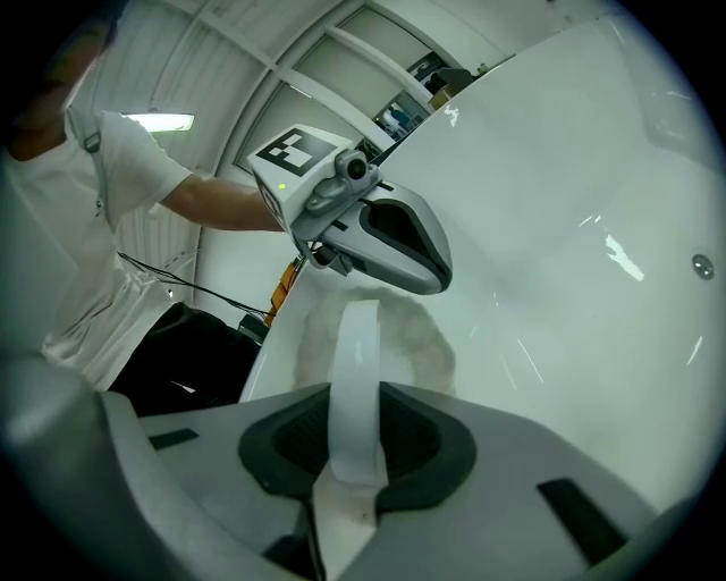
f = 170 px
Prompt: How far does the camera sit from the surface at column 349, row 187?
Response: 5.2 inches

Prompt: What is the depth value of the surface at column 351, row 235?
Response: 5.3 inches

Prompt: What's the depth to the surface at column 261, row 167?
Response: 4.8 inches

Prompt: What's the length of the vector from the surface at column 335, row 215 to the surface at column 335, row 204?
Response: 0.4 inches

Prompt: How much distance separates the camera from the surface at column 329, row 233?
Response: 5.4 inches

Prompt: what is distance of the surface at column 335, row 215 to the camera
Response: 5.4 inches

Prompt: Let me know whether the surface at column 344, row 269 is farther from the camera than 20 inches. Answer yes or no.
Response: no

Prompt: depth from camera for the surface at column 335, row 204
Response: 5.3 inches

